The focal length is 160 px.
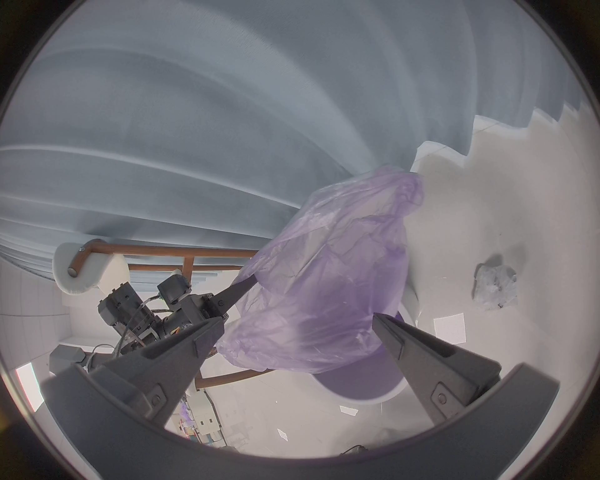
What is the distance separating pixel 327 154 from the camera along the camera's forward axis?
0.349 m

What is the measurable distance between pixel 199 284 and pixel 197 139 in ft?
6.041

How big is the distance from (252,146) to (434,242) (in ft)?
1.469

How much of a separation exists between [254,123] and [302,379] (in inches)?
33.53

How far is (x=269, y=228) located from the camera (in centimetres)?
50.2

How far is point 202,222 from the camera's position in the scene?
362 millimetres

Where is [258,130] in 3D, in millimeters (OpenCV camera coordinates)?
(-70, -191, 241)

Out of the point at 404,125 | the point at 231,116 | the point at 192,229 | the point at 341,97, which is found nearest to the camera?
the point at 341,97

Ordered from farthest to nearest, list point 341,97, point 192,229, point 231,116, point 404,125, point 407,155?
1. point 192,229
2. point 407,155
3. point 404,125
4. point 231,116
5. point 341,97

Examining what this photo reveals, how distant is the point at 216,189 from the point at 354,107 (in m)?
0.331

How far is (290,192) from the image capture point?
34.2 cm

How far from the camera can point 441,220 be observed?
0.308 m

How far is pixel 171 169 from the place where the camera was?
0.188 meters

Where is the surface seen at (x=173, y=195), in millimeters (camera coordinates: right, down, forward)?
(-274, -100, 292)

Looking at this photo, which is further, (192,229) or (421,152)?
(192,229)

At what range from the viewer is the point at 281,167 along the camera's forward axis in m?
0.303

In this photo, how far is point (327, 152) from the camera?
13.59 inches

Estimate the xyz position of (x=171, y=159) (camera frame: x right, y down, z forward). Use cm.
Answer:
(-18.4, -11.9, 18.0)

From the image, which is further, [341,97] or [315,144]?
[315,144]

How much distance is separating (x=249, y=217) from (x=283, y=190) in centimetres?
15.9

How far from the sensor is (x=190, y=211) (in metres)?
0.331

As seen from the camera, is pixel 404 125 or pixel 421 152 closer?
pixel 404 125

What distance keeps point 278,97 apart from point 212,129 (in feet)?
0.381
